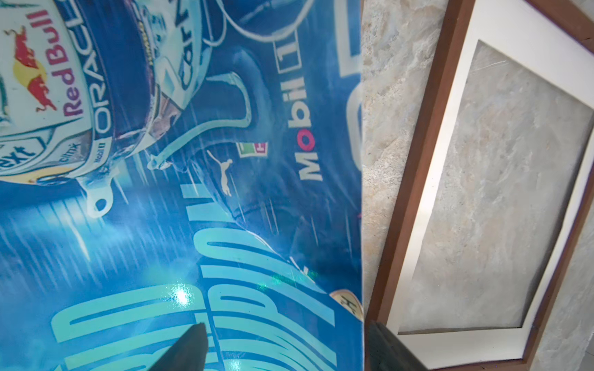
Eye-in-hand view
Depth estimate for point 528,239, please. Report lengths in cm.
roughly 34.5 cm

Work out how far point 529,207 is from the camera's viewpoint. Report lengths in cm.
roughly 33.2 cm

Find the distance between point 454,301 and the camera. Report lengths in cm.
roughly 30.6 cm

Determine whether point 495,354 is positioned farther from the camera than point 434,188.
yes

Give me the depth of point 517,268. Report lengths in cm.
roughly 34.6 cm

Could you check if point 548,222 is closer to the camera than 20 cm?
no

